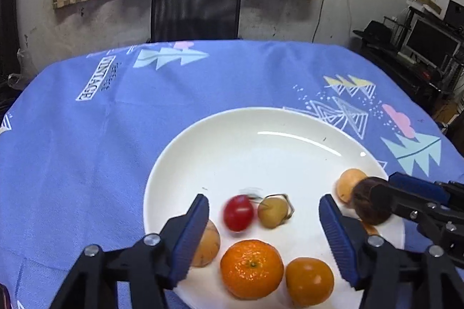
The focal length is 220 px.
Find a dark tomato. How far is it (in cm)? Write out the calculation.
Location: (238, 211)
Edge pixels: (223, 220), (253, 206)
Size in pixels = √((253 − 223)² + (220 − 206)²) = 33 px
True size ≈ 2.7 cm
Distance = focal length × true size ÷ size in pixels = 220 × 2.7 ÷ 33 = 18.0 cm
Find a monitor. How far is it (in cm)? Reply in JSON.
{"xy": [430, 43], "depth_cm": 114.6}
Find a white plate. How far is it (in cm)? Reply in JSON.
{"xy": [266, 150], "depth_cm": 26.4}
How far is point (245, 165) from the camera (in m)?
0.244
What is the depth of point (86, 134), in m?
0.229
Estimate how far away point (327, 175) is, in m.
0.255
